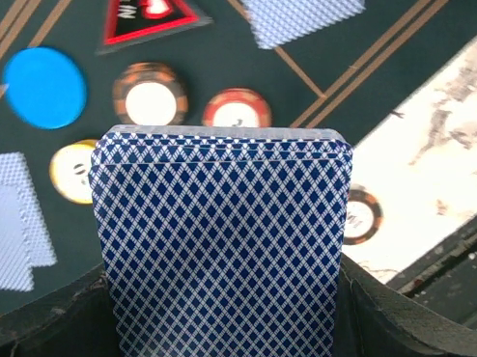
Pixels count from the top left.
What gripper opening do I need for the blue disc?
Options: 52 mm | 258 mm | 152 mm | 89 mm
52 mm
What's the depth to the red triangular marker?
Options: 39 mm | 242 mm | 71 mm | 131 mm
242 mm
Find the real distance, not the image one, between the blue disc at pixel (42, 88) and the red triangular marker at pixel (145, 6).
Options: 42 mm | 84 mm
84 mm
